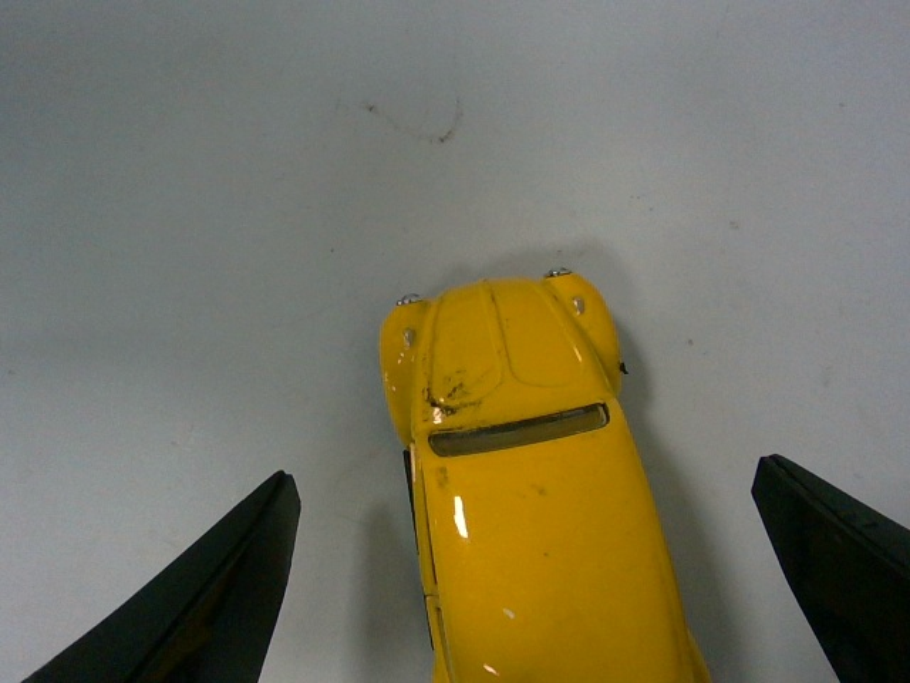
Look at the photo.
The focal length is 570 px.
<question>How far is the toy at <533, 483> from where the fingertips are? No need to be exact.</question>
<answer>1 centimeter</answer>
